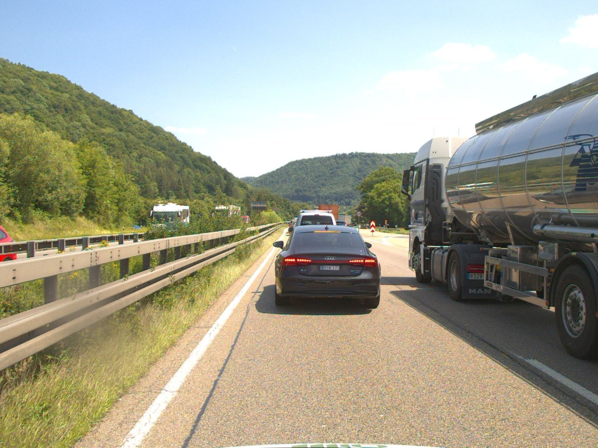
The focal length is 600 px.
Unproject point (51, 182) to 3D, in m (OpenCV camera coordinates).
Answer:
(-23.79, -3.85, 58.33)

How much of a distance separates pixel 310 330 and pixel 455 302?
4.23 meters

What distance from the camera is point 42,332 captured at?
16.8 feet

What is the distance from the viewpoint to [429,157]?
15.0m

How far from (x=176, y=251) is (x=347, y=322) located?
5.03 metres

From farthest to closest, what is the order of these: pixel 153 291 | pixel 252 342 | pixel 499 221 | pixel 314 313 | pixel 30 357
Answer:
pixel 499 221, pixel 314 313, pixel 153 291, pixel 252 342, pixel 30 357

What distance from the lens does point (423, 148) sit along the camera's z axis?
1580 cm

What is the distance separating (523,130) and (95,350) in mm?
7143

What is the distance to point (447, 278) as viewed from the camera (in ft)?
41.6

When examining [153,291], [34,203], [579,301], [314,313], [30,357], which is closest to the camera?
[30,357]

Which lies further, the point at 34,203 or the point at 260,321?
the point at 34,203

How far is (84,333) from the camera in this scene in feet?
19.7

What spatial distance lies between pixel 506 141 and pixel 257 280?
24.8 feet

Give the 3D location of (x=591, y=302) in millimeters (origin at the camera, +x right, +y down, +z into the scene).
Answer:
(3303, 844, 6774)

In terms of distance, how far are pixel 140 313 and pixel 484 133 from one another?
7607 millimetres

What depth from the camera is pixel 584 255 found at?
7.76 meters

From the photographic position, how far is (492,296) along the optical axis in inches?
435

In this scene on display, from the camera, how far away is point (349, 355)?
6959 millimetres

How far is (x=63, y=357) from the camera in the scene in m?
5.46

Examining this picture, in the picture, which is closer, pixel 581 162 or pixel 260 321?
pixel 581 162

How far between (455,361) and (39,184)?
56899mm

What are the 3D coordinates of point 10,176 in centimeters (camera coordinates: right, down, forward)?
(-2516, -399, 5304)

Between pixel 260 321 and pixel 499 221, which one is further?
pixel 499 221
